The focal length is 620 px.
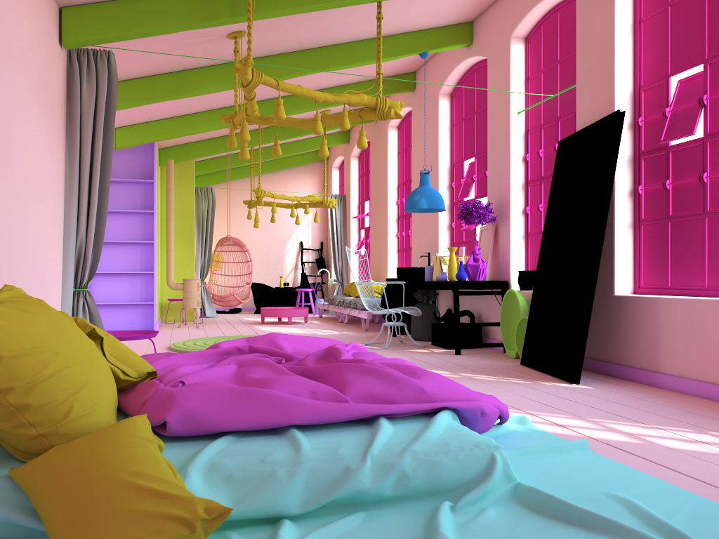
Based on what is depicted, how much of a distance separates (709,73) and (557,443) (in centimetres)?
328

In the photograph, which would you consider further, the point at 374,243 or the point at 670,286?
the point at 374,243

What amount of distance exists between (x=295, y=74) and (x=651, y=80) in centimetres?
391

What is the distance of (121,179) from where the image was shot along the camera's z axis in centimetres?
946

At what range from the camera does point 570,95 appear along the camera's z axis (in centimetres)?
632

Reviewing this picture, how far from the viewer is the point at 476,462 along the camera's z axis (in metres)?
2.41

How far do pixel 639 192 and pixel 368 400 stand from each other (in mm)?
3708

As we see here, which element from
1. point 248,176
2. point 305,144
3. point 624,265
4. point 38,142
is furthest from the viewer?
point 248,176

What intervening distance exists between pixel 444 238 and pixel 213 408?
696cm

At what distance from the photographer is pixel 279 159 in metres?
15.4

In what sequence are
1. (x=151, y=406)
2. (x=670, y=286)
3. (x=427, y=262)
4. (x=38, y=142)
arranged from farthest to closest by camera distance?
(x=427, y=262) → (x=670, y=286) → (x=38, y=142) → (x=151, y=406)

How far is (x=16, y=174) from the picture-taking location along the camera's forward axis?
3.57 metres

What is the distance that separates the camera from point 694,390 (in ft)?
14.7

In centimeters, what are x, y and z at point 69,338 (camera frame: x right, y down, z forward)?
(-110, 24, 236)

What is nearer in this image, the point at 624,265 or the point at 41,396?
the point at 41,396

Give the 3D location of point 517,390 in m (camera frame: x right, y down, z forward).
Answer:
(1.19, 0.86, 4.71)

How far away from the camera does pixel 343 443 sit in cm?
240

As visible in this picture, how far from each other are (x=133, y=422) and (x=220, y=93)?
6.93 m

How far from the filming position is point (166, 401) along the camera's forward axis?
240cm

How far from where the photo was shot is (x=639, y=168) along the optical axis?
5.36m

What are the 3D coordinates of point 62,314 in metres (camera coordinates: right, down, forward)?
(-1.24, 0.16, 2.60)

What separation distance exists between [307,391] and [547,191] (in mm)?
4853

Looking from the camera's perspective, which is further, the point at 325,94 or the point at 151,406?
the point at 325,94
